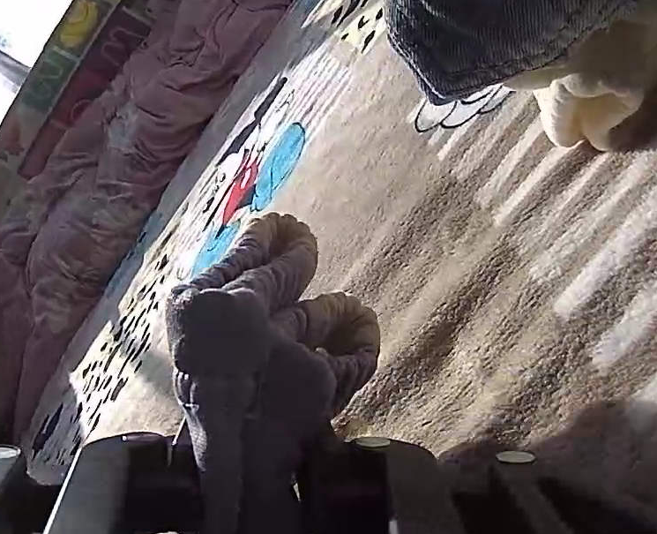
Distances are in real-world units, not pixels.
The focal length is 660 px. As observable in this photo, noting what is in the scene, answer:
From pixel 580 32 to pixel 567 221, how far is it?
6.7 cm

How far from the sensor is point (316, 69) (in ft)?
2.071

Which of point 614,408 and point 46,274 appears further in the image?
point 46,274

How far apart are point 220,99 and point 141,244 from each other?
1.078ft

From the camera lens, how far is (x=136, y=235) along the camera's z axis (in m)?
1.298

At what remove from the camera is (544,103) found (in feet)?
0.611

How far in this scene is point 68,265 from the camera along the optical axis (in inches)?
52.89

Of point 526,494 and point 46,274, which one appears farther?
point 46,274

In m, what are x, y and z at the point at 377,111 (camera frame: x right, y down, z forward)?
(0.031, -0.095, 0.397)

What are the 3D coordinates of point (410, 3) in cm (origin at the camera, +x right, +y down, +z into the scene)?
(2.1, -6.4, 15.2)

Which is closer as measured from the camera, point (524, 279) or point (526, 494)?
point (526, 494)

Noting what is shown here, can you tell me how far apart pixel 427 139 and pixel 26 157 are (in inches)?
61.22

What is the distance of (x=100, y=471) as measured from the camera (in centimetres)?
8.2

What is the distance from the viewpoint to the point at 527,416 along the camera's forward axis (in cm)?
16.0

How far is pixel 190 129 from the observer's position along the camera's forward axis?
4.080 ft

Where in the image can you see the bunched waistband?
(264, 332)

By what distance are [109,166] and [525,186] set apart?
127.3 cm

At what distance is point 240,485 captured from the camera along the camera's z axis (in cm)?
9.2
